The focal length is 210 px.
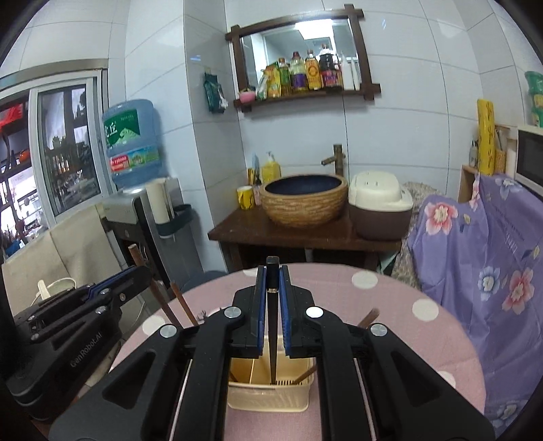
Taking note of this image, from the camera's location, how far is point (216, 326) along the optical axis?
0.218 feet

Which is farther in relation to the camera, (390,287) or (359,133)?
(359,133)

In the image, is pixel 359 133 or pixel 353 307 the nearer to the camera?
pixel 353 307

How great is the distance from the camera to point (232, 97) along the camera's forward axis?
3.384 feet

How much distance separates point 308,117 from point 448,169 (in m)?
0.838

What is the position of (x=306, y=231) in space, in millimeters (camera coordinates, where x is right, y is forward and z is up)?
(132, 801, -47)

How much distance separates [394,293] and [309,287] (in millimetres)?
224

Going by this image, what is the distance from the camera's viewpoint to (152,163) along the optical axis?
0.802m

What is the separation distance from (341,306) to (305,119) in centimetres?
92.3

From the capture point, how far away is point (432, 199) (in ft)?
2.001

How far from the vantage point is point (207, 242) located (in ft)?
3.374

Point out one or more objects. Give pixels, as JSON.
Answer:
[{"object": "black chopstick", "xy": [273, 326]}]

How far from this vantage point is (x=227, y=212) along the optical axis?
3.500 feet

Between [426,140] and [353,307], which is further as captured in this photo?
[426,140]

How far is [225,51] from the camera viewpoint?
0.910 metres

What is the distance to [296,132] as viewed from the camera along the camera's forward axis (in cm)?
104.8

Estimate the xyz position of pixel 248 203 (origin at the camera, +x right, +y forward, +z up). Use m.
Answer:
(-0.125, 1.123, 0.085)

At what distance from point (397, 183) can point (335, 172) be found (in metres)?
0.470
